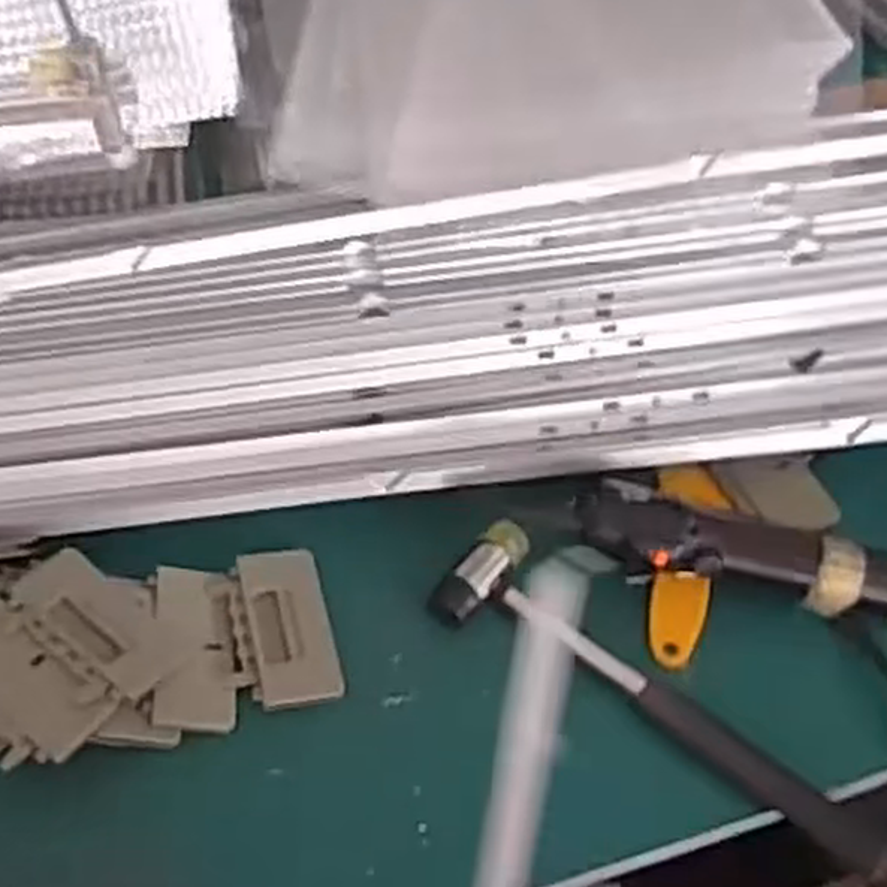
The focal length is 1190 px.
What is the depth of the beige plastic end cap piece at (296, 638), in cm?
61.7
